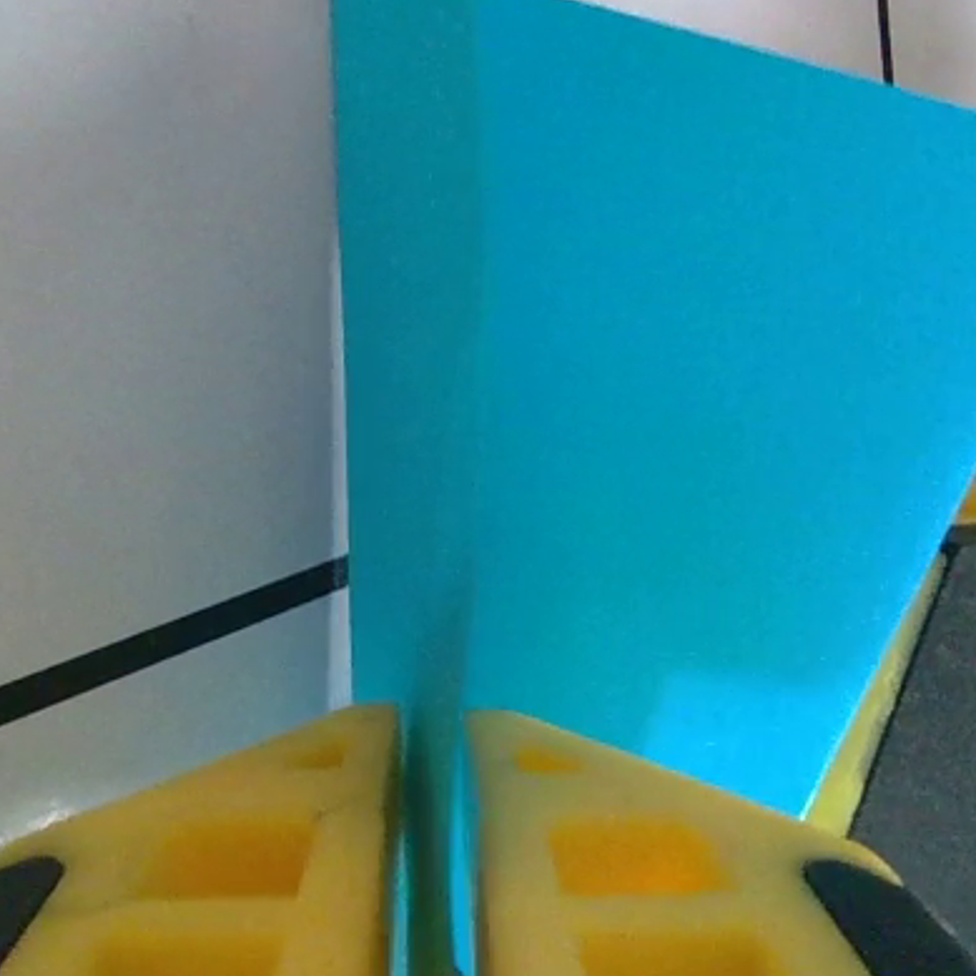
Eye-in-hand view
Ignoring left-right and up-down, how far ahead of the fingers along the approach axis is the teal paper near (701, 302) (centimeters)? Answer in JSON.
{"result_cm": 0.9}
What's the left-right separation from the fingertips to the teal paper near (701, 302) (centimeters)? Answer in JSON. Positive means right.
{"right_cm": 2.3}
